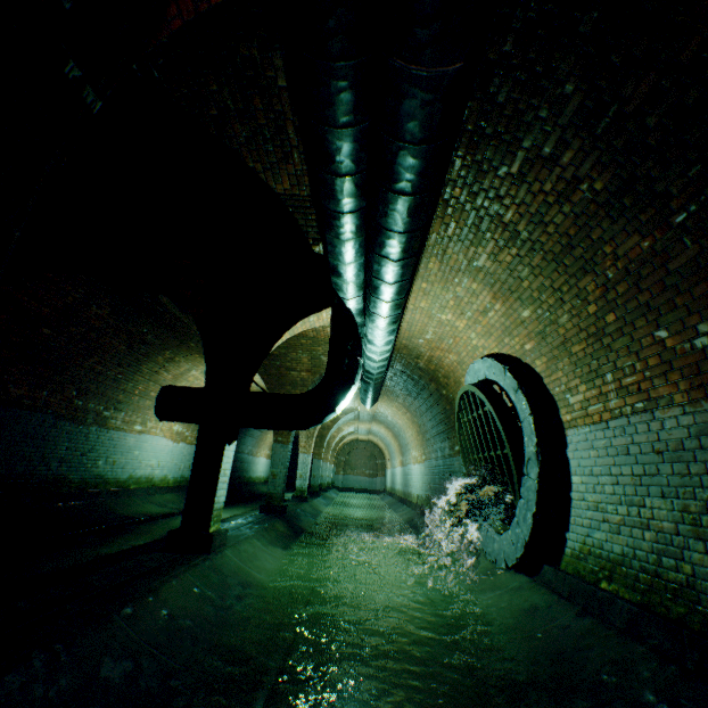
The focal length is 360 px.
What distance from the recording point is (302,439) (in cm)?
1515

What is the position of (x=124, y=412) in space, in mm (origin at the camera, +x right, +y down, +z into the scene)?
(-6716, 1709, 10724)

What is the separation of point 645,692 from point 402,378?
9.31m

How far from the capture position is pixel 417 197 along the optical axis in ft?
10.2

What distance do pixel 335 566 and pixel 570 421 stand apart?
490 cm

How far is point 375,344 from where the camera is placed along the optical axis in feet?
21.8

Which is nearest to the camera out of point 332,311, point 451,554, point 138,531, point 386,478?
point 332,311

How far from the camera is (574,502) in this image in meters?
4.36

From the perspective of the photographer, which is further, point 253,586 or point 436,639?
point 253,586

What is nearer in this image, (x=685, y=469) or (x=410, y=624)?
(x=685, y=469)

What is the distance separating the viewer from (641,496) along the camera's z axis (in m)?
3.34

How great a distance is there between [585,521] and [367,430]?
22.5 m

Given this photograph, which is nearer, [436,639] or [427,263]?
[436,639]

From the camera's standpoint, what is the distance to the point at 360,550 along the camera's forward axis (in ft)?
27.7

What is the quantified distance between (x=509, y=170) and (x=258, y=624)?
520cm

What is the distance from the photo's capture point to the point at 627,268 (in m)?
3.34

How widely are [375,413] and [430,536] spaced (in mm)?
10295

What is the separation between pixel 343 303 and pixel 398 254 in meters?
2.16

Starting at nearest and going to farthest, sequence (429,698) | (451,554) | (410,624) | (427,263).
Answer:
(429,698)
(410,624)
(427,263)
(451,554)

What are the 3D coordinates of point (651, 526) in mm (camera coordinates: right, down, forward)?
(2619, 1513, 3207)

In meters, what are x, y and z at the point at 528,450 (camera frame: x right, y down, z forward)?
(2.39, 1.31, 4.98)

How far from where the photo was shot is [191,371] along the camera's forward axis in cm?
1251

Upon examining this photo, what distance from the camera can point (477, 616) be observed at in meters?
4.35
